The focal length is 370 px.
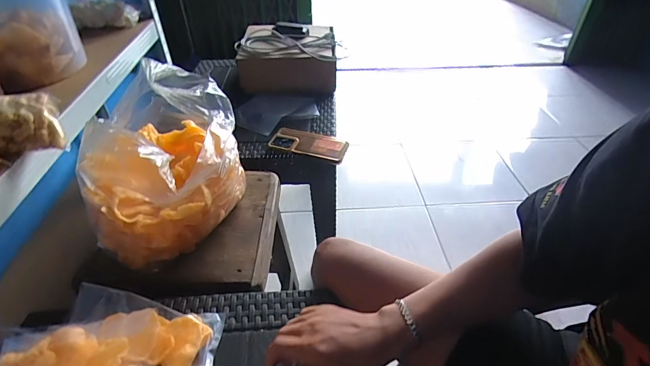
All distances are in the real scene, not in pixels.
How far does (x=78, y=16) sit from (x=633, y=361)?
120.3 centimetres

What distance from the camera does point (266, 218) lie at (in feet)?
2.160

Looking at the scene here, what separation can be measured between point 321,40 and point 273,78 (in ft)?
0.554

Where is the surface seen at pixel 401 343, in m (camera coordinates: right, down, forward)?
(0.082, 0.172, 0.392)

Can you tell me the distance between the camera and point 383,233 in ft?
4.090

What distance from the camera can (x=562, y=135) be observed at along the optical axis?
1624 millimetres

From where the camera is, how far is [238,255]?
1.924ft

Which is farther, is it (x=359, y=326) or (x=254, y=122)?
(x=254, y=122)

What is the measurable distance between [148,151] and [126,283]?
244 millimetres

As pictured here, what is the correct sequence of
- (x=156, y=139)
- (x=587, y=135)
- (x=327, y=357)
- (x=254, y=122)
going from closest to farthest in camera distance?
(x=327, y=357), (x=156, y=139), (x=254, y=122), (x=587, y=135)

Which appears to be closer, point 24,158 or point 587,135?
point 24,158

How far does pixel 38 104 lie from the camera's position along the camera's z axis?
0.536 meters

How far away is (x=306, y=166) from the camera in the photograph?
0.807 metres

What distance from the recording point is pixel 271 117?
88.8 centimetres

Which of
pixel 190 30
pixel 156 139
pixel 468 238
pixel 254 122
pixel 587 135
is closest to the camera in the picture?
pixel 156 139

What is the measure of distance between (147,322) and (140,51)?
2.782ft

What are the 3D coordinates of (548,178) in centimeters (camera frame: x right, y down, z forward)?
(96.7, -2.0, 157.8)

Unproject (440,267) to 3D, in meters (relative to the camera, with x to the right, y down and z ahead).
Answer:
(0.378, 0.275, 1.190)

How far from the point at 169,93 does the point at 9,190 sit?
262mm

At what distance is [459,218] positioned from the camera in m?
1.275

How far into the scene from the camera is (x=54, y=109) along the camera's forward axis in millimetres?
555

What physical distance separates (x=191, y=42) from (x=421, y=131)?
1.377 meters

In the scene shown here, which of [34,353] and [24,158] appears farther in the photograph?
[24,158]
